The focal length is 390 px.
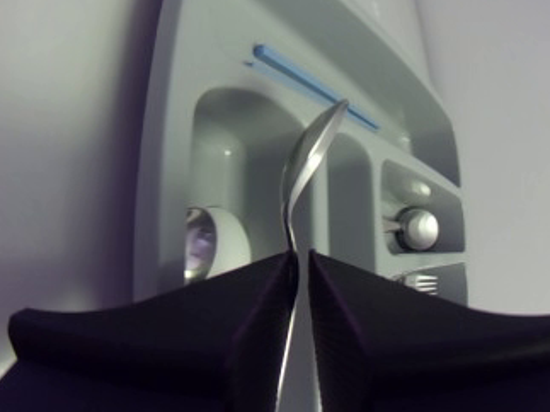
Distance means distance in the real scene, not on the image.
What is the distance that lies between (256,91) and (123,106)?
0.157ft

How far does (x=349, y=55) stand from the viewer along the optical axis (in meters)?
0.245

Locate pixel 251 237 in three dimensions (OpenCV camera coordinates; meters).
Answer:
(-0.010, 0.013, 0.161)

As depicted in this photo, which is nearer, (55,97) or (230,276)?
(230,276)

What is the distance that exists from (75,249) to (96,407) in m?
0.080

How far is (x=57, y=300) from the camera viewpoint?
101 mm

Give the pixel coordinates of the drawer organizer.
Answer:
(227, 43)

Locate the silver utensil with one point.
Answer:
[317, 154]

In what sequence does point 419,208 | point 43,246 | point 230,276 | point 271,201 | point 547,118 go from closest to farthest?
point 230,276 → point 43,246 → point 271,201 → point 419,208 → point 547,118

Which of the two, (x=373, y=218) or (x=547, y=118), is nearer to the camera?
(x=373, y=218)

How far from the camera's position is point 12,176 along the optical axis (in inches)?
3.65

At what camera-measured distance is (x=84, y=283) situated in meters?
0.110

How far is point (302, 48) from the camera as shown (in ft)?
0.741

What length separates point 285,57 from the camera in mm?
207

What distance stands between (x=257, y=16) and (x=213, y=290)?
170mm

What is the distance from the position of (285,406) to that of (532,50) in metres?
0.655

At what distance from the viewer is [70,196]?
0.108 meters

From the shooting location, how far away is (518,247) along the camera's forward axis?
52.5 centimetres

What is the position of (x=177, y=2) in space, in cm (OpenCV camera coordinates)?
(-3.2, -6.4, 10.9)
